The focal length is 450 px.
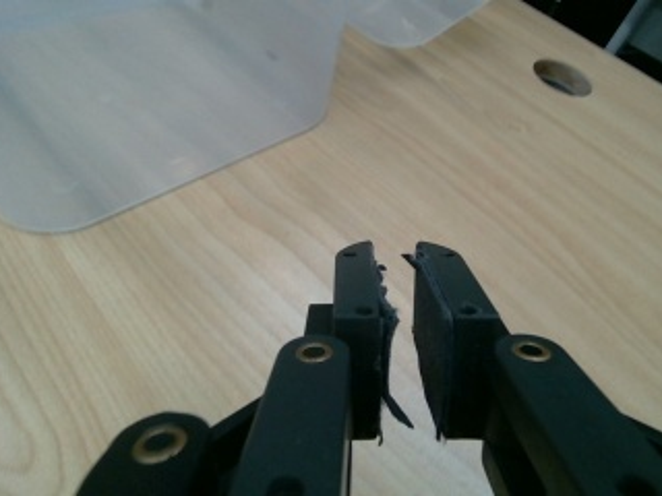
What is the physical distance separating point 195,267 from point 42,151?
72 millimetres

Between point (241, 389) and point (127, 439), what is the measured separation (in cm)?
11.3

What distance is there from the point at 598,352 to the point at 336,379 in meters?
0.18

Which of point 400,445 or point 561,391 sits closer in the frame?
point 561,391

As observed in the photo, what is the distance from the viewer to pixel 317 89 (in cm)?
23.9

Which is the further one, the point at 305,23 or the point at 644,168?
the point at 644,168

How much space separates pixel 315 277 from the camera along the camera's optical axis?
0.653 ft

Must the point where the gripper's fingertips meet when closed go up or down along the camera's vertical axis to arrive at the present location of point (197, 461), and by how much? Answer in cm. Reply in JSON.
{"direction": "down", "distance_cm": 1.9}

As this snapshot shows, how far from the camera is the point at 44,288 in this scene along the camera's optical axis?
17.8cm

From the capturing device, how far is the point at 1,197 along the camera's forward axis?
185 millimetres

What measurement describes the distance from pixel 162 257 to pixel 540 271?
0.18 metres

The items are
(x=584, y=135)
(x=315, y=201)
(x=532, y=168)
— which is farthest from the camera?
(x=584, y=135)

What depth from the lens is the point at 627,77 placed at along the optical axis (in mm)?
362

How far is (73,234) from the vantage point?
19.4cm

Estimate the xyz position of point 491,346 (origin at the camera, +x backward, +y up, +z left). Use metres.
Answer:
(-0.074, -0.016, -0.027)

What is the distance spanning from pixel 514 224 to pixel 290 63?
0.466ft

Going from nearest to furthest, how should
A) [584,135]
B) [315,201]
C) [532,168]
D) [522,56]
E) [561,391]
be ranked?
[561,391] → [315,201] → [532,168] → [584,135] → [522,56]

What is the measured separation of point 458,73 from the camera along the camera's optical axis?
32.1 centimetres

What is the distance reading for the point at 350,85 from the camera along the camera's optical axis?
0.951 feet

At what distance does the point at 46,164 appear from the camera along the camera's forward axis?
18.1cm

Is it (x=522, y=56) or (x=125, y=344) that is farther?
(x=522, y=56)

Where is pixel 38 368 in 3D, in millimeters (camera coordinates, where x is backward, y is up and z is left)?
(-161, -42, 101)

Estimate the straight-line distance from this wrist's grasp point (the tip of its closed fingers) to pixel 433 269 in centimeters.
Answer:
1.9

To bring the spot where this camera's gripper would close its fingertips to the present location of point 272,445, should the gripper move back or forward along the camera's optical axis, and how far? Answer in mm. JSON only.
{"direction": "back", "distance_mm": 58}

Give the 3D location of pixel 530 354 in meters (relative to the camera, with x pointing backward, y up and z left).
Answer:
(-0.070, -0.017, -0.032)

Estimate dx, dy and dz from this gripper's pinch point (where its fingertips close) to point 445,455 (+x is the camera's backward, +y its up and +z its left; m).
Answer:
(-0.051, -0.070, -0.027)
